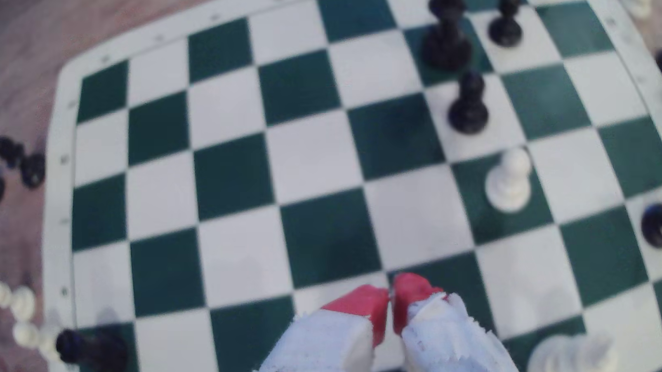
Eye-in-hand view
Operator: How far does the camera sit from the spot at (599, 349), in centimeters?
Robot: 13.4 centimeters
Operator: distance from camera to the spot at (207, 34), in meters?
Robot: 0.254 meters
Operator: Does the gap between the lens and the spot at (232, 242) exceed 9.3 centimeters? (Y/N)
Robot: Y
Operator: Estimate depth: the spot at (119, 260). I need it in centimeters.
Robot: 21.0 centimeters
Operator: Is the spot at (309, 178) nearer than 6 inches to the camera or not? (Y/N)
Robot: N
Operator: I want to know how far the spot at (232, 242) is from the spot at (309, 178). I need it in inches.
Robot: 1.6 inches
